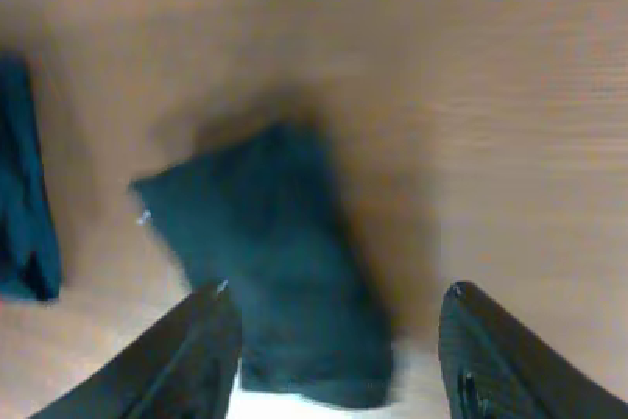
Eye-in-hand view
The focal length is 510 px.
How far should the hand move laterally to line up with the dark cloth located at (242, 206)? (in millimetres)
left by 55

How far should the end effector advance along its axis to be level with the dark cloth located at (242, 206)? (in millimetres) Number only.
185

